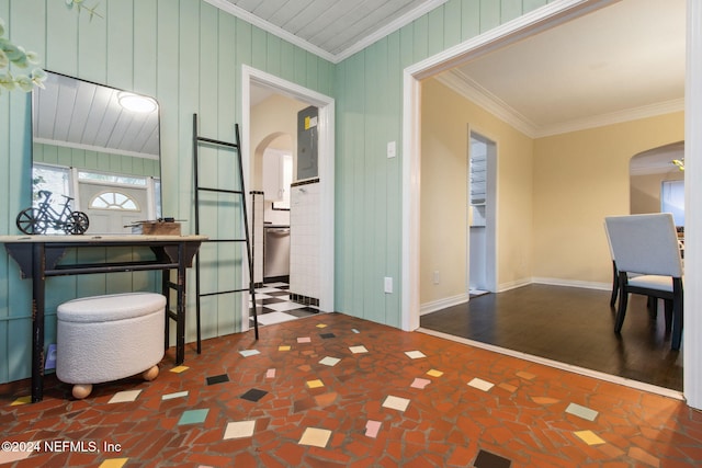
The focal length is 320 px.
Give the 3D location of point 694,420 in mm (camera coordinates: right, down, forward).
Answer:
(1379, 748, 1286)

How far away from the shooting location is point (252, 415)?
1292 mm

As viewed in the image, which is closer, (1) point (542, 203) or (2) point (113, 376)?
(2) point (113, 376)

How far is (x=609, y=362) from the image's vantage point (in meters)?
1.87

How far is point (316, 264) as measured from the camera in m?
3.17

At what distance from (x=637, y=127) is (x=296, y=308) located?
5.25m

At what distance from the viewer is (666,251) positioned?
218 centimetres

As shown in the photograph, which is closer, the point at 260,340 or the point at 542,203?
the point at 260,340

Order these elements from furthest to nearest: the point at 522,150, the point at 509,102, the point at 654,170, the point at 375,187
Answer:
the point at 654,170 → the point at 522,150 → the point at 509,102 → the point at 375,187

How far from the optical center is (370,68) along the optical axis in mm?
2770

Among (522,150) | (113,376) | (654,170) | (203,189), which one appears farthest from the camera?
(654,170)

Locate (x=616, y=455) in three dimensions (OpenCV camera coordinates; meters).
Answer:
(0.89, 0.74, 1.07)

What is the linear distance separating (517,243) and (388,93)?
11.0 feet

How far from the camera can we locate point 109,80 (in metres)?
1.86

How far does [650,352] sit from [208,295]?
2866 millimetres

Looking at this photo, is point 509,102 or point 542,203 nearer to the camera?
point 509,102

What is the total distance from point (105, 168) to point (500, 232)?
431 centimetres

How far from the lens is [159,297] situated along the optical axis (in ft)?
5.49

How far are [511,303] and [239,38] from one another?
3627 mm

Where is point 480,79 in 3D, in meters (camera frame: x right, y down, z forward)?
(1.46, -1.74, 3.61)

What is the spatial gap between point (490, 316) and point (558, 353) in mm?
940

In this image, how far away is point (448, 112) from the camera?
347 cm

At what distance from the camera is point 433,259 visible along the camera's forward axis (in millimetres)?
3232
